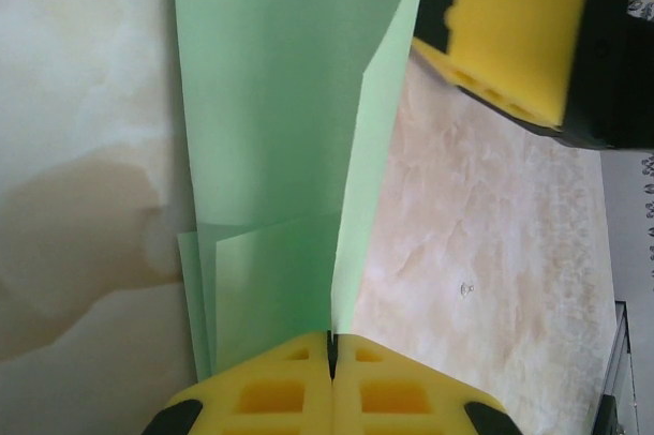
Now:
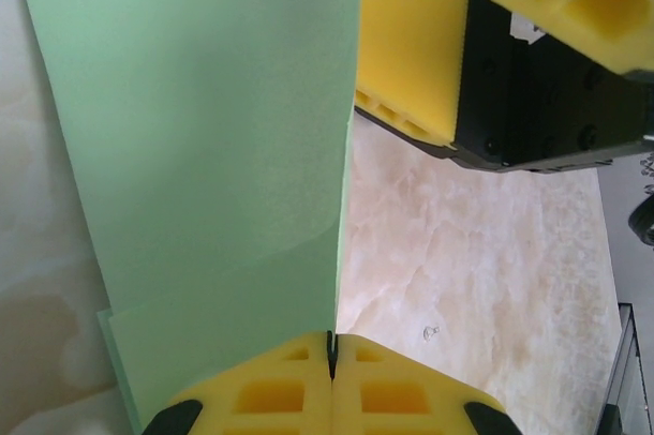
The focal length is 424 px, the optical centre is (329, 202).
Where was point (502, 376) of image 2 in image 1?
[523, 348]
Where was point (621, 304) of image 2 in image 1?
[616, 301]
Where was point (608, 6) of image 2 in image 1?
out of view
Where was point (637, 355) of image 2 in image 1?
[628, 352]
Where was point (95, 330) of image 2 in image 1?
[176, 214]
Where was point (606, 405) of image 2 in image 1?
[603, 395]
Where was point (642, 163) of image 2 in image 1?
[644, 162]
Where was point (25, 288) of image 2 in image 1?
[111, 153]
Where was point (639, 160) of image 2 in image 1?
[641, 159]
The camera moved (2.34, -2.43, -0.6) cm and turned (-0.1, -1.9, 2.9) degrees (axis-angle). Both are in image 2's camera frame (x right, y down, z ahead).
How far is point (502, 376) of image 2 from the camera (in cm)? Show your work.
Match in image 1: (523, 348)
Lens distortion: small
Without the rotation = (523, 348) rotated by (0.1, 1.9, -2.9) degrees = (547, 339)
Shift in x = 547 - 502 = 45 px
Pixels from centre = 547 - 329 = 218 px
Depth = (focal length * move right - pixels from centre * move ahead) / shift = (424 * 2.34 - 218 * (-0.6)) / 45 = (992.16 - (-130.8)) / 45 = 1122.96 / 45 = 25.0 cm
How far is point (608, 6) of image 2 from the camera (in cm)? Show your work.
Match in image 1: out of view, so can't triangulate
Estimated depth: about 6.0 cm
